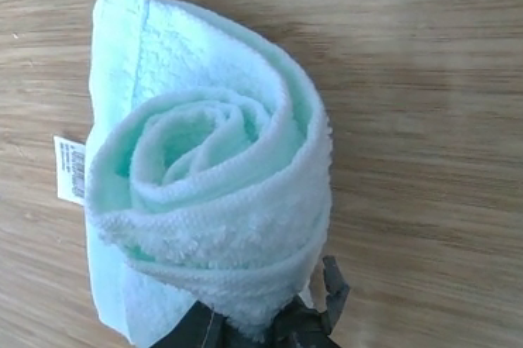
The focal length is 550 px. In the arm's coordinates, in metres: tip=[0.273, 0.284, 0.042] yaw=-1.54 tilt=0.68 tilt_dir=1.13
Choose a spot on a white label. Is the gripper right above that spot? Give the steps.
White label: at (69, 151)
Where the gripper would land: (306, 253)
Error right in the picture ≈ -0.106 m
Error up in the picture ≈ 0.005 m
Picture right, in the arm's axes = (cos(yaw), sin(yaw)) = (cos(-1.54), sin(-1.54)) = (0.031, -1.000)
Picture up, in the arm's axes = (-sin(yaw), cos(yaw)) = (1.000, 0.031)
Move = error right * picture right + error up * picture up = -0.106 * (0.031, -1.000) + 0.005 * (1.000, 0.031) = (0.002, 0.106) m
Target = tip + move = (0.273, 0.284) + (0.002, 0.106) = (0.275, 0.390) m
Length of the move = sqrt(0.002^2 + 0.106^2) = 0.106 m
Lined up (within 0.02 m)? 0.106 >= 0.02, so no
